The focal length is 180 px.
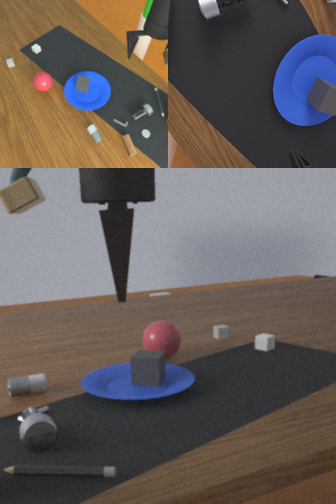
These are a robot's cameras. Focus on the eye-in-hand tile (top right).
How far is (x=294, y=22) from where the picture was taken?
25.4 centimetres

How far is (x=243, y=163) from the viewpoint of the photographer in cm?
34.6

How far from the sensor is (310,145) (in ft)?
1.186

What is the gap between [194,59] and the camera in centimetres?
24.7

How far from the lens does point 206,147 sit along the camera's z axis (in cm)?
31.3

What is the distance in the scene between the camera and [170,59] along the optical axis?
0.783 feet

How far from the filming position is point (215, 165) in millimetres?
336

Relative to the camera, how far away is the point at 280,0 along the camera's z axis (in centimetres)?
23.8
